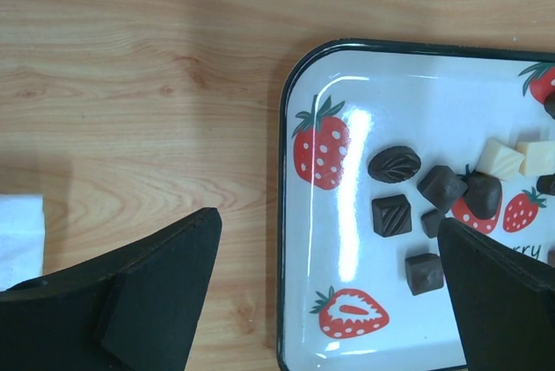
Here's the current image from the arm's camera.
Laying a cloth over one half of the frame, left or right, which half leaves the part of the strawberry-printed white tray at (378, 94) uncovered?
left
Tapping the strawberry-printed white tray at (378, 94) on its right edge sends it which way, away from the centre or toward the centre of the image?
toward the centre
